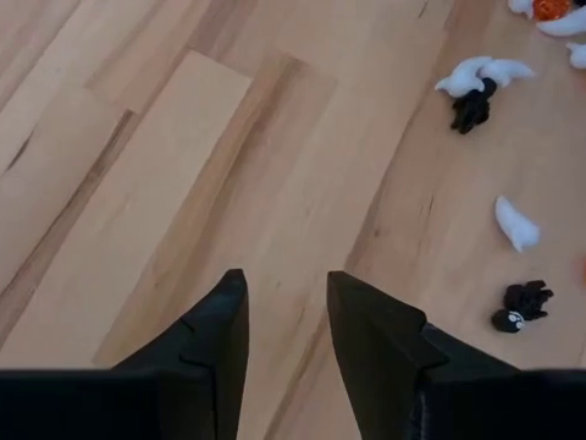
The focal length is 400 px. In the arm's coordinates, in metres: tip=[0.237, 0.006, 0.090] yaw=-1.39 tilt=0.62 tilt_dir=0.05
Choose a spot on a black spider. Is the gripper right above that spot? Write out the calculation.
Black spider: pixel (470, 105)
Spot straight below the gripper: (262, 311)
Offset right in the image ≈ 0.120 m
Offset up in the image ≈ 0.116 m
Image right, in the arm's axes = (cos(yaw), sin(yaw)) = (cos(-1.39), sin(-1.39)) = (0.180, -0.984)
Image up, in the arm's axes = (-sin(yaw), cos(yaw)) = (0.984, 0.180)
Move = offset right × image right + offset up × image up = 0.120 × (0.180, -0.984) + 0.116 × (0.984, 0.180) = (0.136, -0.097) m
Goal = tip + move = (0.237, 0.006) + (0.136, -0.097) = (0.373, -0.091) m
Distance to move = √(0.136² + (-0.097)²) = 0.167 m
Lined up (within 0.02 m)? 0.167 ≥ 0.02, so no
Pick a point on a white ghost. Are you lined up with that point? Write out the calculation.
White ghost: pixel (521, 231)
Spot straight below the gripper: (262, 311)
Offset right in the image ≈ 0.142 m
Offset up in the image ≈ 0.043 m
Image right, in the arm's axes = (cos(yaw), sin(yaw)) = (cos(-1.39), sin(-1.39)) = (0.180, -0.984)
Image up, in the arm's axes = (-sin(yaw), cos(yaw)) = (0.984, 0.180)
Move = offset right × image right + offset up × image up = 0.142 × (0.180, -0.984) + 0.043 × (0.984, 0.180) = (0.068, -0.132) m
Goal = tip + move = (0.237, 0.006) + (0.068, -0.132) = (0.305, -0.126) m
Distance to move = √(0.068² + (-0.132)²) = 0.148 m
Lined up (within 0.02 m)? 0.148 ≥ 0.02, so no
